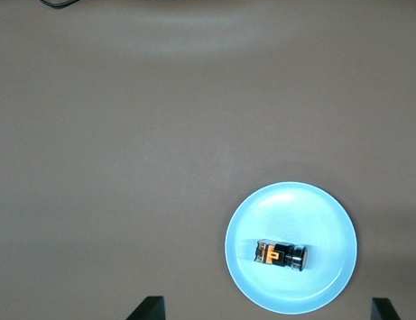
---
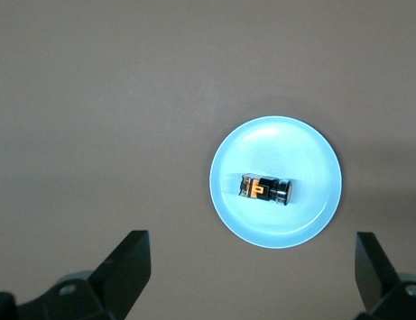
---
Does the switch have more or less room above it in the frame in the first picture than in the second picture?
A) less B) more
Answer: B
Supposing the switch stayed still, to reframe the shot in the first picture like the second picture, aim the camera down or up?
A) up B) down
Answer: B
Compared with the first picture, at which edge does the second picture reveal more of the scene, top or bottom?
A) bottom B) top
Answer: A
